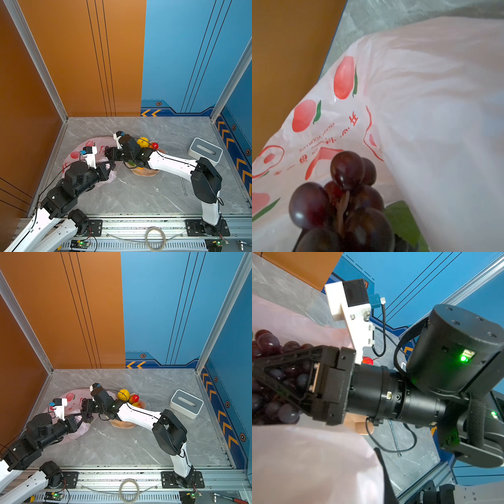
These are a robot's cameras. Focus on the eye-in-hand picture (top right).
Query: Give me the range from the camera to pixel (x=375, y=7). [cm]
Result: 38.8
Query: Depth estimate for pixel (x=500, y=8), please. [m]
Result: 0.254
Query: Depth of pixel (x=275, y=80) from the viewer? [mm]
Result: 410
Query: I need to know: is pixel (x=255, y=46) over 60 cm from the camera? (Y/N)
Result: N
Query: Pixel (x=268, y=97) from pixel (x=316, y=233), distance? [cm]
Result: 45.9
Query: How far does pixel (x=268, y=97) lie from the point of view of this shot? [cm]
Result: 40.4
